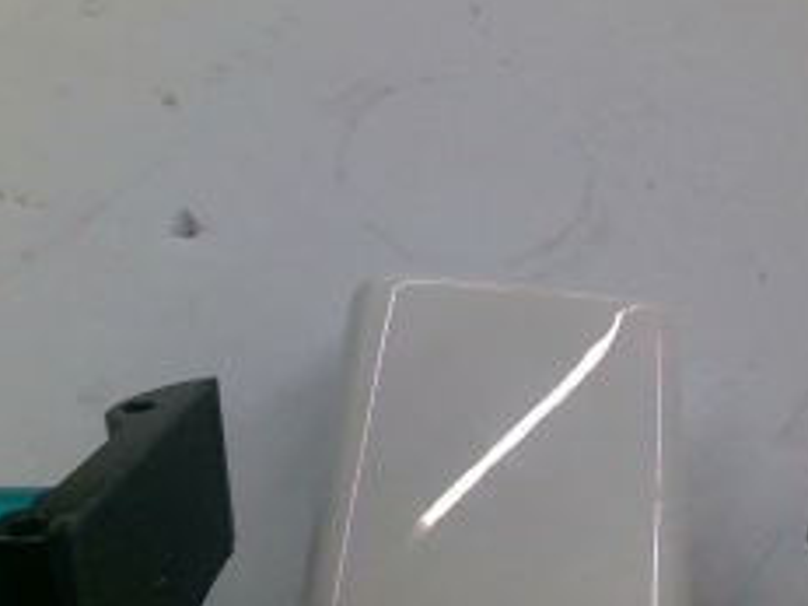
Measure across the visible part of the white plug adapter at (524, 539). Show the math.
Actual size ≈ 4.3 cm
Opposite edges: (322, 524), (681, 552)
Size in the image = √((681 − 322)² + (552 − 524)²) = 360 px
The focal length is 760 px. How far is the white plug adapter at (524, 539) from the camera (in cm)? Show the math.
Depth = focal length × actual size / size in the image = 760 × 4.3 / 360 = 9.1 cm
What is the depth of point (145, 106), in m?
0.15
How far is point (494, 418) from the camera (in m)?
0.10
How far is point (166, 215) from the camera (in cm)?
14.0
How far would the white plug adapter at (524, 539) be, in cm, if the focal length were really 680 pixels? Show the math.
Depth = focal length × actual size / size in the image = 680 × 4.3 / 360 = 8.1 cm
